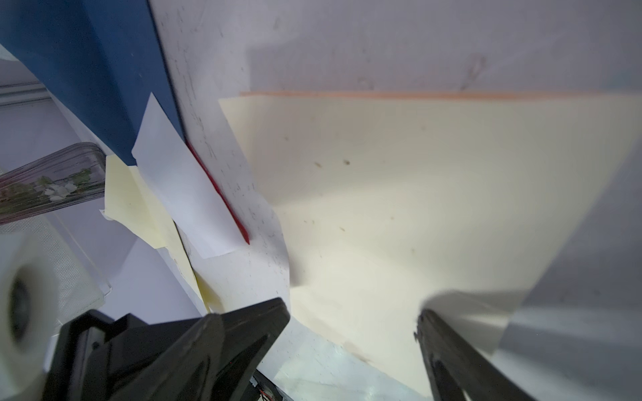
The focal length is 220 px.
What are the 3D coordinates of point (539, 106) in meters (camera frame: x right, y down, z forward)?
(0.048, -0.018, 0.049)

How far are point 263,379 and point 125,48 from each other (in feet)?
1.782

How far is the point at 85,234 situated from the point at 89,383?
0.689 meters

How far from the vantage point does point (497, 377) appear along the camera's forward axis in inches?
2.41

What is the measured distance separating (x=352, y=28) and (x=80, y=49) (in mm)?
242

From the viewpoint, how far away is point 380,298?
4.39 inches

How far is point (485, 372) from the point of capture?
0.063m

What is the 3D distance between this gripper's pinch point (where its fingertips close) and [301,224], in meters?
0.047

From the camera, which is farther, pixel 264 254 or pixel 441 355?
pixel 264 254

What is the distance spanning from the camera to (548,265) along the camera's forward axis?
2.42 inches

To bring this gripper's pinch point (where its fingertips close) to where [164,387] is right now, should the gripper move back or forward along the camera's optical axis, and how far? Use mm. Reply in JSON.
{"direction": "back", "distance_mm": 32}

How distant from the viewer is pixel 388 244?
9.2 centimetres

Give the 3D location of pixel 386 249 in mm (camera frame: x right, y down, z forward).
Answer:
(29, 21, 94)

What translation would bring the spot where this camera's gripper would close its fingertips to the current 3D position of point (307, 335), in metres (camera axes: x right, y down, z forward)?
(-0.009, 0.065, 0.103)

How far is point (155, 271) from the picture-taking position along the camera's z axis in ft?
2.176

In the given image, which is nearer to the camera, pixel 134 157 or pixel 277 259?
pixel 277 259

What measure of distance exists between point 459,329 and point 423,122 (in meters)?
0.079

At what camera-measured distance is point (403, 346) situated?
118 millimetres

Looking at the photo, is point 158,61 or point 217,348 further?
point 158,61

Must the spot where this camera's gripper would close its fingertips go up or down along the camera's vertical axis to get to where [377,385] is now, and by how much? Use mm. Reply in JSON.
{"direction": "down", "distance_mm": 73}

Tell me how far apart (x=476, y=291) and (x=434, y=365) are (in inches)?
1.22

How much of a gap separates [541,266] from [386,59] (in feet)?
0.227

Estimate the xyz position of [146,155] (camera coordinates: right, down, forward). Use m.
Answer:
(-0.163, -0.035, 0.214)

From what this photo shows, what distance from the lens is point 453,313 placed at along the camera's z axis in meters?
0.088

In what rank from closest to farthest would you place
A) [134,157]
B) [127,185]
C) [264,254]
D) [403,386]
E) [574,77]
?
[574,77] → [403,386] → [264,254] → [134,157] → [127,185]

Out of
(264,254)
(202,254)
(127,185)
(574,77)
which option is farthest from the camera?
(127,185)

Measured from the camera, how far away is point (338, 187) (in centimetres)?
9.4
